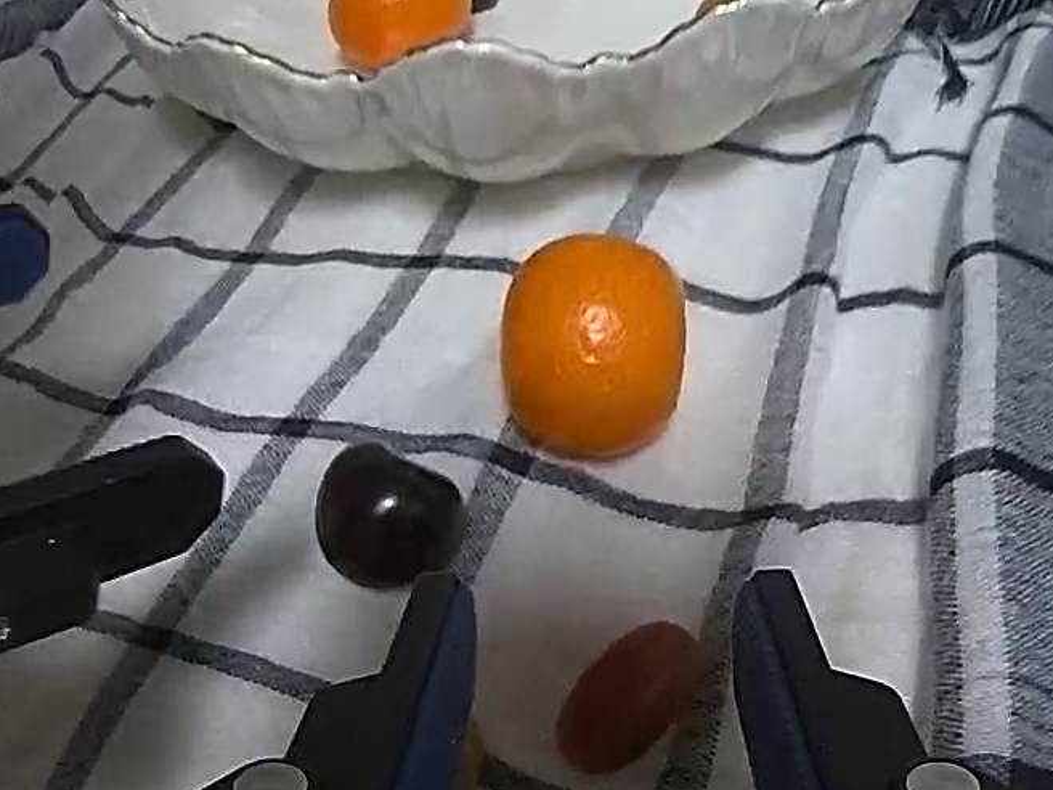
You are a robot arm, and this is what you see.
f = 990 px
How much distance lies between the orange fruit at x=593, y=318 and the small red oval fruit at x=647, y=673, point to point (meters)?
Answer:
Around 0.066 metres, point to point.
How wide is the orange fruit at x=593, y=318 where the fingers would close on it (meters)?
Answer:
0.035 metres wide.
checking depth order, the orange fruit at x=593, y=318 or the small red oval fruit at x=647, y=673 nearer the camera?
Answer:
The nearer one is the small red oval fruit.
